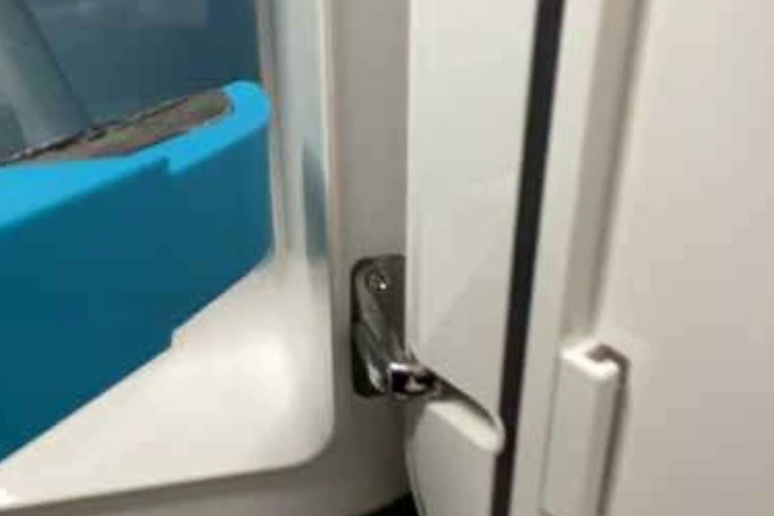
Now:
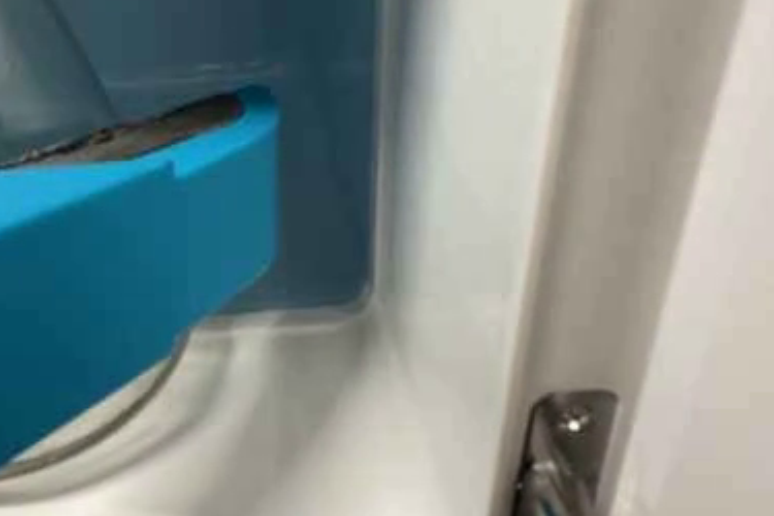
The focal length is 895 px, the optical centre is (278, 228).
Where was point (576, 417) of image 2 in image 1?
[383, 278]
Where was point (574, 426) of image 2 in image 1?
[383, 285]
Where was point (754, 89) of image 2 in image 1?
[423, 31]
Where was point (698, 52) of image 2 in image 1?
[400, 16]
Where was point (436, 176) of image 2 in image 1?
[295, 137]
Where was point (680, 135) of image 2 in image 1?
[400, 68]
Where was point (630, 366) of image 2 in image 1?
[402, 228]
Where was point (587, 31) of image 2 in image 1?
[339, 8]
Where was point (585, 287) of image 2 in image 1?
[368, 177]
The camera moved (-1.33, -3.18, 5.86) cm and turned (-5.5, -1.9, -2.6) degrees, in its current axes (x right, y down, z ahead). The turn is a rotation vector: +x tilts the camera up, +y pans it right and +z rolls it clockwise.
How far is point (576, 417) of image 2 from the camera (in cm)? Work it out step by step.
Same point in image 1: (383, 278)
Lens distortion: small
With the camera's turn undone = (383, 278) rotated by (5.5, 1.9, 2.6) degrees = (413, 197)
Shift in y = 197 - 417 = -220 px
Pixels from centre = 197 - 228 = -31 px
Depth = (focal length · move down - pixels from centre · move ahead) / shift = (895 · (-3.18) - (-31) · 5.86) / (-220) = (-2846.1 - (-181.66)) / (-220) = -2664.44 / (-220) = 12.1 cm
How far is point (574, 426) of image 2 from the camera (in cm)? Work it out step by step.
Same point in image 1: (383, 285)
Lens distortion: small
With the camera's turn undone = (383, 285) rotated by (5.5, 1.9, 2.6) degrees = (412, 204)
Shift in y = 204 - 426 = -222 px
Pixels from centre = 204 - 228 = -24 px
Depth = (focal length · move down - pixels from centre · move ahead) / shift = (895 · (-3.18) - (-24) · 5.86) / (-222) = (-2846.1 - (-140.64)) / (-222) = -2705.46 / (-222) = 12.2 cm
